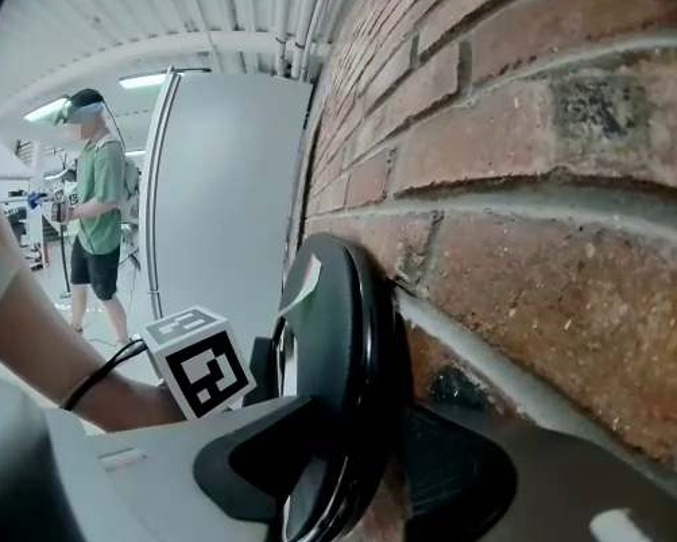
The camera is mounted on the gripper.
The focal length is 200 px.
Seen from the camera, the surface at (383,232) lies at a depth of 155 millimeters.
The depth of the surface at (456,232) is 85 millimeters.
Of the surface at (437,287) and the surface at (484,362), the one farther from the camera is the surface at (437,287).
The surface at (437,287) lies at a distance from the surface at (383,232) of about 74 millimeters.
